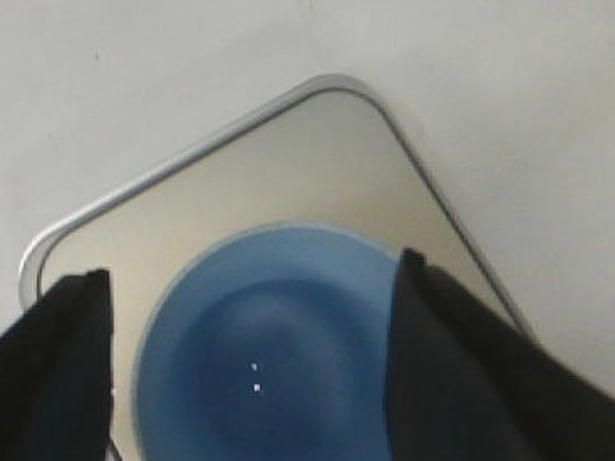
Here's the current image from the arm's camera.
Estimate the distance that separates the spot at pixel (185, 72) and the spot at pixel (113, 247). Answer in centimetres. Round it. 8 cm.
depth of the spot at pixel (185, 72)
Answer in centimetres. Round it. 32 cm.
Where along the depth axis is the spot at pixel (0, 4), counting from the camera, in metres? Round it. 0.31 m.
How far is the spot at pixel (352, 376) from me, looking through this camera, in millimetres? 236 mm.
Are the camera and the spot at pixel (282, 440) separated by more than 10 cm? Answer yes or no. Yes.
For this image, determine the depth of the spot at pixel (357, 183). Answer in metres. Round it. 0.28 m.
